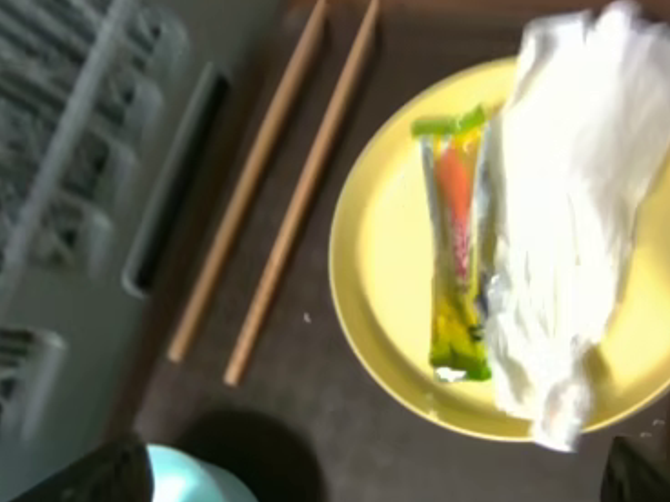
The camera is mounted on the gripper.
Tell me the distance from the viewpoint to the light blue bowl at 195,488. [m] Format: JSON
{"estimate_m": 0.28}

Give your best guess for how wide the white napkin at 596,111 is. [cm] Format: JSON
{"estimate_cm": 6}

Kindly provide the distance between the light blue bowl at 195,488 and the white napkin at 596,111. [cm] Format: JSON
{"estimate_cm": 25}

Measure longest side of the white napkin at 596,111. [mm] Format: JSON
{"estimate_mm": 190}

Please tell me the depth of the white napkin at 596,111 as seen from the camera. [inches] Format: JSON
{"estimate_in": 10}

